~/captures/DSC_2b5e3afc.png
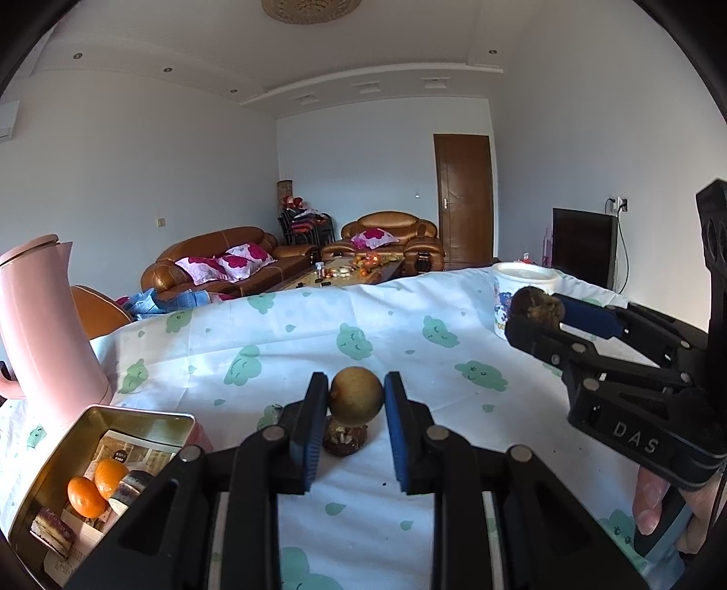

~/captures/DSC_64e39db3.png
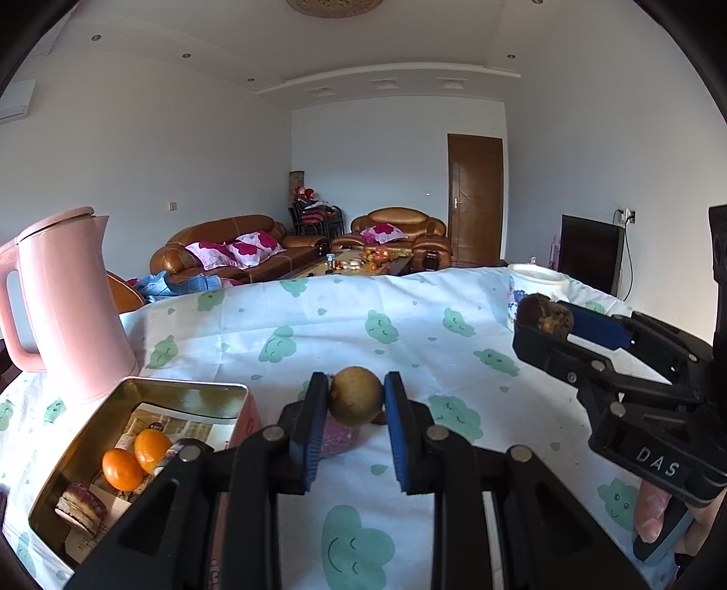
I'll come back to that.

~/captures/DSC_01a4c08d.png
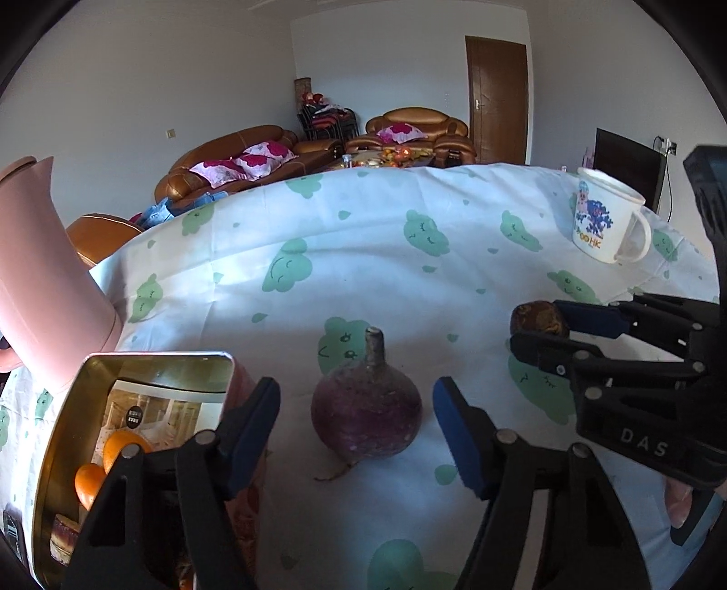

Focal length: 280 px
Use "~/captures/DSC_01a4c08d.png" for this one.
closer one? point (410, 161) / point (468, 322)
Point (468, 322).
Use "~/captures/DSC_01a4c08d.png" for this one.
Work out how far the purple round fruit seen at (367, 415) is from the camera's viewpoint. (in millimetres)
104 mm.
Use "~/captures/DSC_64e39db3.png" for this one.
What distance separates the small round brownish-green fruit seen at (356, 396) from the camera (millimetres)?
111 mm.
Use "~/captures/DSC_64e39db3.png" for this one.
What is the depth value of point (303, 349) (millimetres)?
345 mm.
